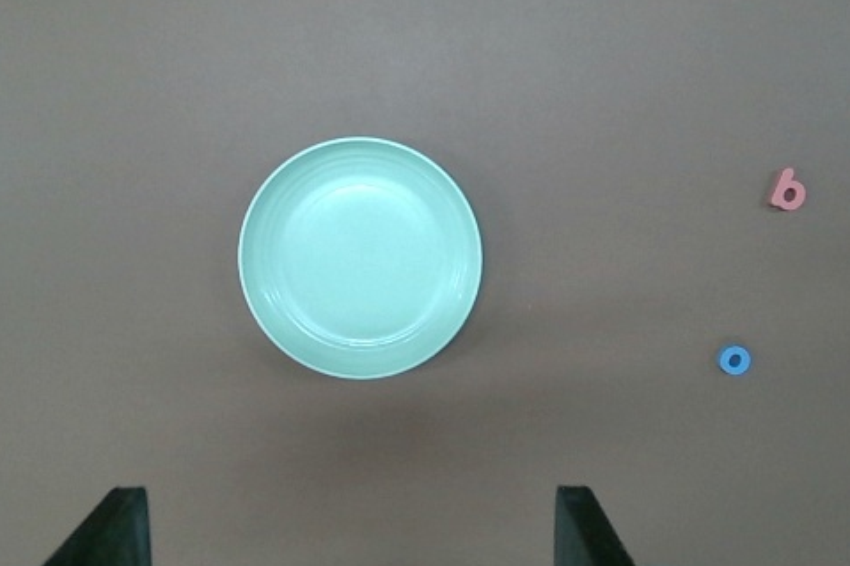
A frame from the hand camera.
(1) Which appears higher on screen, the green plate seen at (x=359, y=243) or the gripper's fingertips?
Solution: The green plate seen at (x=359, y=243) is higher in the image.
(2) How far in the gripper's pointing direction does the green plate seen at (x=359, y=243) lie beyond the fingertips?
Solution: 41.6cm ahead.
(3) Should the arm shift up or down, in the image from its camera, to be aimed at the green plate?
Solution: Should be up.
